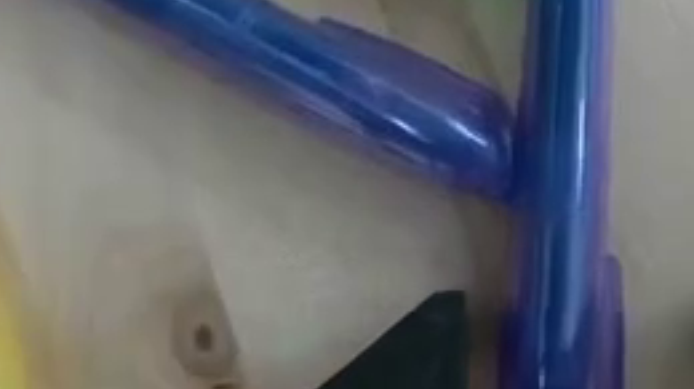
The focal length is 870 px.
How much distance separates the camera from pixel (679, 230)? 105 millimeters
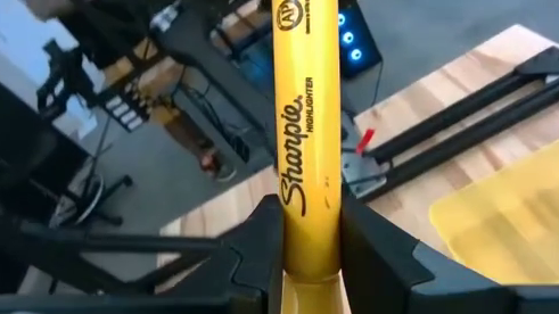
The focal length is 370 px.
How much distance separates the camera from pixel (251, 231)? 81 millimeters
